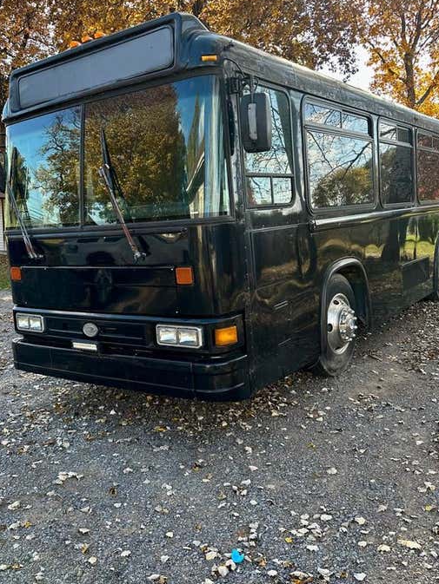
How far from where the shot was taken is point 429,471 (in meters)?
3.59

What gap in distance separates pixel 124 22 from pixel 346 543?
13441mm

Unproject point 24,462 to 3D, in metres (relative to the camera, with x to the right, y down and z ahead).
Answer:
(-1.45, 1.26, 4.00)

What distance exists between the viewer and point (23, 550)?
3.00 m

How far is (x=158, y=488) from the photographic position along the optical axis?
3.57 meters

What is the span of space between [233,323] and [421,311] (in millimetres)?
5357

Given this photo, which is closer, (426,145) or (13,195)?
(13,195)

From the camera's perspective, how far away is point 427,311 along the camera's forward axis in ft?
26.5

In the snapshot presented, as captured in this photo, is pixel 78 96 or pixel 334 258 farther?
pixel 334 258

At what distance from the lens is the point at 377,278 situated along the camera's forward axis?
233 inches

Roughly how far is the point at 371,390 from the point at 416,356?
1.29 m

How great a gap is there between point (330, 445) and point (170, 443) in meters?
1.23

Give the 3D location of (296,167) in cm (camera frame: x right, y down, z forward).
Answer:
(67, -107, 444)

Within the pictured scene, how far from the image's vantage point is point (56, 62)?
4352mm

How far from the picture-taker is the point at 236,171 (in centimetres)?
367

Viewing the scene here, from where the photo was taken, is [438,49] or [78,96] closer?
[78,96]

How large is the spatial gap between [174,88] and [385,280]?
3.61 metres

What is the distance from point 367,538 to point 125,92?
3.39 m

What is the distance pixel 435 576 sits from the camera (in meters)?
2.64

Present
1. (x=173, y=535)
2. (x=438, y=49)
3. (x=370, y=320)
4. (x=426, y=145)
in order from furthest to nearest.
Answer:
1. (x=438, y=49)
2. (x=426, y=145)
3. (x=370, y=320)
4. (x=173, y=535)

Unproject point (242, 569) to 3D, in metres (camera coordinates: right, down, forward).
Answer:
(0.12, 1.42, 2.75)

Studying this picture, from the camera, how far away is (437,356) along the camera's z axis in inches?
237

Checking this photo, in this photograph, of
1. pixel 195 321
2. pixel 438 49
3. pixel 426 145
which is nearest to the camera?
pixel 195 321
